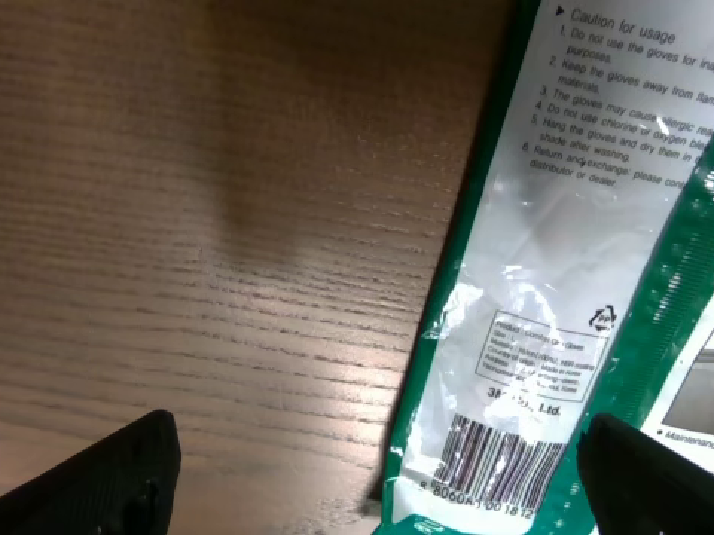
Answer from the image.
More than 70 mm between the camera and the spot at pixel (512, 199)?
Yes.

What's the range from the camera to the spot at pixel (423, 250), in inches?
Approximately 5.4 in.

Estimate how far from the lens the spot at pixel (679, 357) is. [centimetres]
Approximately 13.4 cm.

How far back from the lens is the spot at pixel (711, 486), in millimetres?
Approximately 61 mm.

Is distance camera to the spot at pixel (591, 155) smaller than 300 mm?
Yes.

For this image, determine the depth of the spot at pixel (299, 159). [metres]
Approximately 0.130 m.

